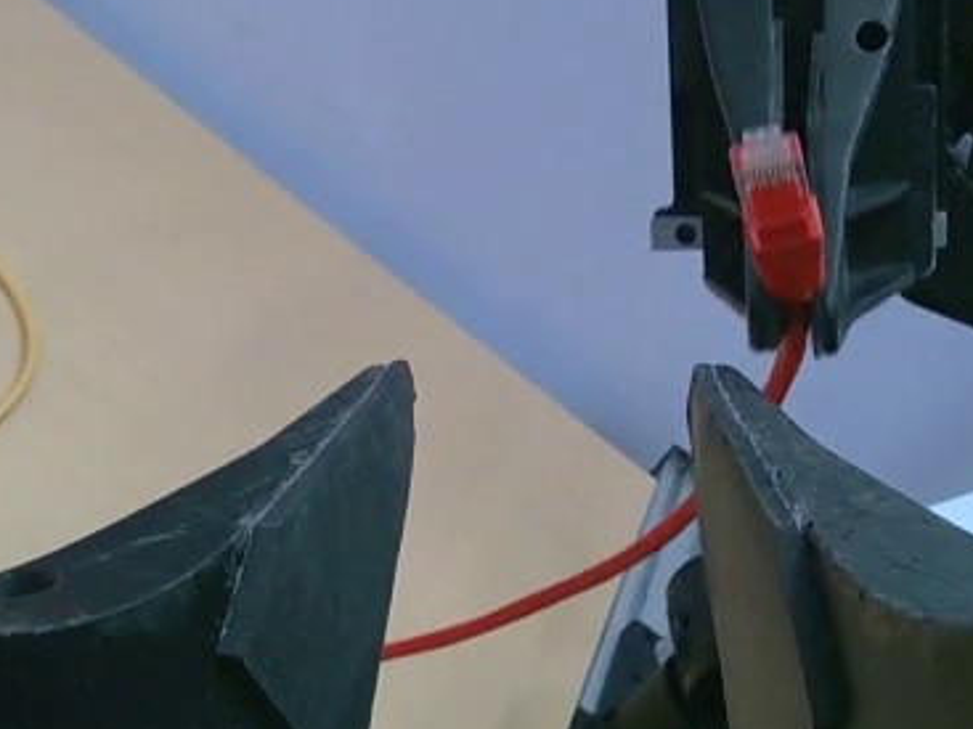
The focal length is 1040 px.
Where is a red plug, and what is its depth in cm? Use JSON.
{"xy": [780, 208], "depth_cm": 18.3}
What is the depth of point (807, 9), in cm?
25.5
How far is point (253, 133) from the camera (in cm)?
84.2
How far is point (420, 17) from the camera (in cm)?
78.7
